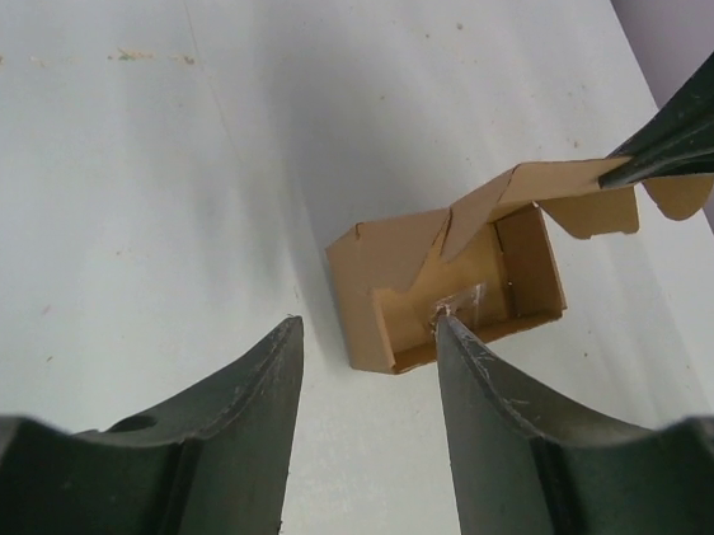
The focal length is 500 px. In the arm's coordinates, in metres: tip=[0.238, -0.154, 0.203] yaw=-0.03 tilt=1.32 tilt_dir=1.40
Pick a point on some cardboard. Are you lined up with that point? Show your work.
Cardboard: at (393, 266)
Where the gripper would land if lowered straight down: (221, 396)
Error right in the image ≈ 0.071 m
Error up in the image ≈ 0.066 m
Image right, in the arm's axes = (cos(yaw), sin(yaw)) = (cos(-0.03), sin(-0.03)) = (1.000, -0.030)
Image up, in the arm's axes = (-sin(yaw), cos(yaw)) = (0.030, 1.000)
Move = error right * image right + error up * image up = 0.071 * (1.000, -0.030) + 0.066 * (0.030, 1.000) = (0.073, 0.064) m
New position = tip + move = (0.238, -0.154) + (0.073, 0.064) = (0.311, -0.090) m
Distance to move = sqrt(0.073^2 + 0.064^2) = 0.097 m
Lined up (within 0.02 m)? 0.097 >= 0.02, so no
